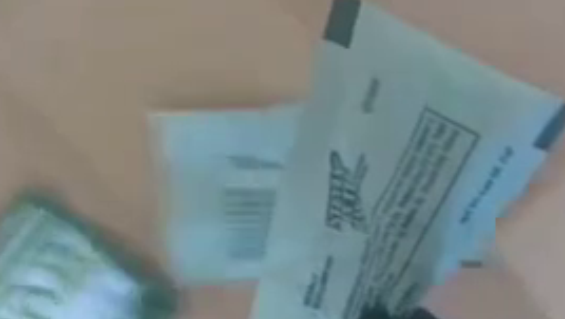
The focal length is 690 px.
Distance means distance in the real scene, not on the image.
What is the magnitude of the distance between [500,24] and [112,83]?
7.1cm

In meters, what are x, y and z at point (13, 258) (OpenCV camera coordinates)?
(-0.052, 0.020, 0.135)

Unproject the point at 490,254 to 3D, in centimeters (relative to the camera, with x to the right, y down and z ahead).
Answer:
(4.2, 1.9, 13.4)

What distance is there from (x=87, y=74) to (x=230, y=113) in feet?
0.09

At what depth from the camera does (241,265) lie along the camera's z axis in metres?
0.14

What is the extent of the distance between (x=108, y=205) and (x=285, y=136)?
0.04 m

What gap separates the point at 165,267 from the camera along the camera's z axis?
0.444ft

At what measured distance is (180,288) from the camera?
0.448ft

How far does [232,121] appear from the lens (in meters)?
0.13

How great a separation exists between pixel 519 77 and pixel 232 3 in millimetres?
54

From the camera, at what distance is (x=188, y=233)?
0.438ft

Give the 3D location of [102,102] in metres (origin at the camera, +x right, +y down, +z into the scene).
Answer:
(-0.032, -0.010, 0.127)

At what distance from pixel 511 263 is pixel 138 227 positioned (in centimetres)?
7.5

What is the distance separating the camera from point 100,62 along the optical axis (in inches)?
4.95

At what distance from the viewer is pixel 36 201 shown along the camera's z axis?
5.21 inches

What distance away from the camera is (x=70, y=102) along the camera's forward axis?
0.418ft

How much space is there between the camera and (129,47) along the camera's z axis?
0.12 m
